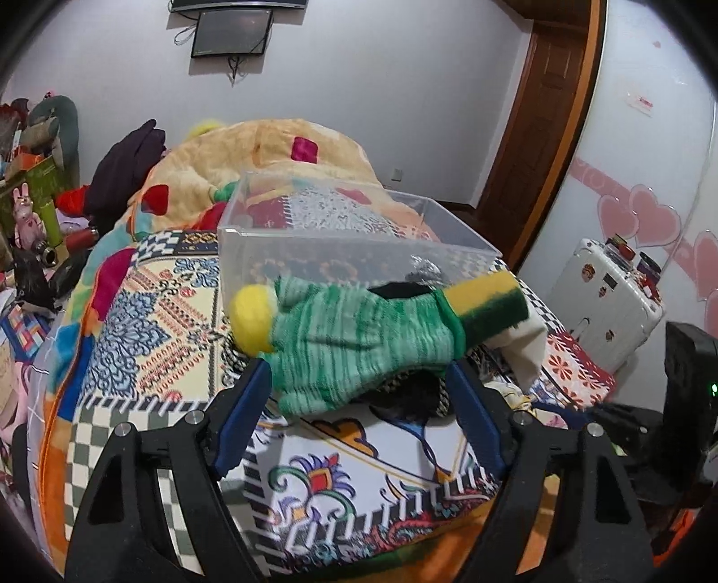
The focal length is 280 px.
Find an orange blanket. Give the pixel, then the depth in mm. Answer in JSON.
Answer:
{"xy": [269, 148], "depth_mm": 685}

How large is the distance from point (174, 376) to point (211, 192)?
588 millimetres

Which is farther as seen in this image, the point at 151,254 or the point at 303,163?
the point at 303,163

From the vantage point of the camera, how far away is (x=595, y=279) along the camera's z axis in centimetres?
58.6

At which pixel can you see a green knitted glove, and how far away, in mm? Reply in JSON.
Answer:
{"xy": [359, 345], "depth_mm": 139}

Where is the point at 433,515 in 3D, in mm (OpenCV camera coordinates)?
(39, 121, 107)

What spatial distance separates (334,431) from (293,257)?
120 millimetres

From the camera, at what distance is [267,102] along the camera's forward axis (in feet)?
3.958

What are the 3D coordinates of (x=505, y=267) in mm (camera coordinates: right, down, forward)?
(240, -37, 414)

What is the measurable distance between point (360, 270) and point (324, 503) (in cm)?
16.5

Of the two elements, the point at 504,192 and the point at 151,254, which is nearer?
the point at 151,254

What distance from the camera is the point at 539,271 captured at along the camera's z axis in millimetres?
1181

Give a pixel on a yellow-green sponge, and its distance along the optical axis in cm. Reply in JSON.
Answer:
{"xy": [488, 300], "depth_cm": 15.6}

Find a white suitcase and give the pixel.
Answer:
[610,305]

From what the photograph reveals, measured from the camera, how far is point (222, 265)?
0.579ft

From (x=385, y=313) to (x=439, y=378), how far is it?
0.181 ft

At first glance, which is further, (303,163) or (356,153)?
(356,153)

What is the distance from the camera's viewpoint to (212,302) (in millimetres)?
209

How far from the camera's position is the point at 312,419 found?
151 mm

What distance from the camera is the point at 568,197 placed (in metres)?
0.961

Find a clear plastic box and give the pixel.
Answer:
[340, 242]

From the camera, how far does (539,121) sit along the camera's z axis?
4.701 feet
